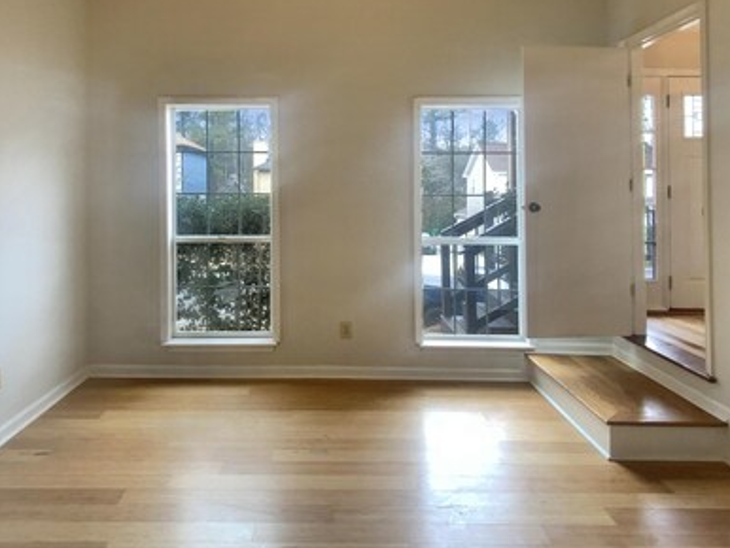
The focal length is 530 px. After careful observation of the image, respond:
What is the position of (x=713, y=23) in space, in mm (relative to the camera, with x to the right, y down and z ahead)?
(1798, -1300, 2651)

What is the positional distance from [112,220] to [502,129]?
2.92 meters

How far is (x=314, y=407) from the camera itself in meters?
3.39

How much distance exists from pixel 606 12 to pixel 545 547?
3475 mm

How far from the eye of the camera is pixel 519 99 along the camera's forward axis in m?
3.72

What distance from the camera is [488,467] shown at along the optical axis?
8.83 ft

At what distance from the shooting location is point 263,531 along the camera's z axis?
2160mm

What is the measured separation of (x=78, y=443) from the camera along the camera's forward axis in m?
2.89

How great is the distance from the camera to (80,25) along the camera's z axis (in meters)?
3.52

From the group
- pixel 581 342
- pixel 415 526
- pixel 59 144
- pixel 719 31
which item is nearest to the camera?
pixel 415 526

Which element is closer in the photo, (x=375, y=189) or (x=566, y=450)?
(x=566, y=450)

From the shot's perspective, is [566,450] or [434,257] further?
[434,257]

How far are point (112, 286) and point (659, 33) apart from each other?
397 centimetres

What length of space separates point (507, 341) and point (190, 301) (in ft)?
7.77

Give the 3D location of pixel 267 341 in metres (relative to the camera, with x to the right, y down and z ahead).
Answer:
(-0.72, 0.48, 3.93)

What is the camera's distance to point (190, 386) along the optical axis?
372 cm

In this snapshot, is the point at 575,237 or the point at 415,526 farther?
the point at 575,237

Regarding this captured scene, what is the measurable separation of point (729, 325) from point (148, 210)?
3.62 metres

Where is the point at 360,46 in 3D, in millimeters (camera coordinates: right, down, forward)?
(-37, -1639, 3652)

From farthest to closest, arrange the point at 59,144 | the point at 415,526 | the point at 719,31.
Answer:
the point at 59,144
the point at 719,31
the point at 415,526

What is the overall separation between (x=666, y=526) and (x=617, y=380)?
1237 mm

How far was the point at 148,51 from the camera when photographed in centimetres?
363

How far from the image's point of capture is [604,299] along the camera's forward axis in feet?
11.8
